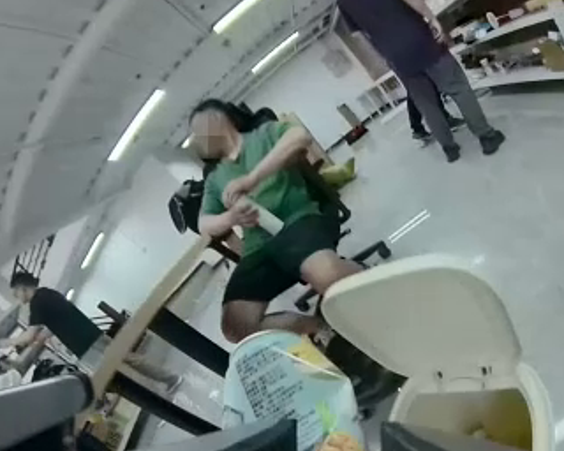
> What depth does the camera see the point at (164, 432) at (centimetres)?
177.2
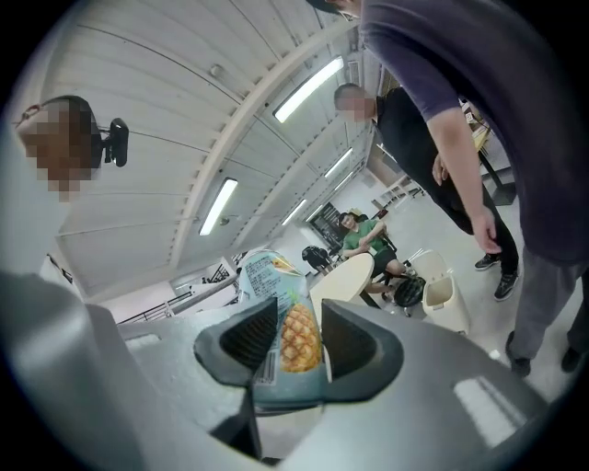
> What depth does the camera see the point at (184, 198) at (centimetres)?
158.6
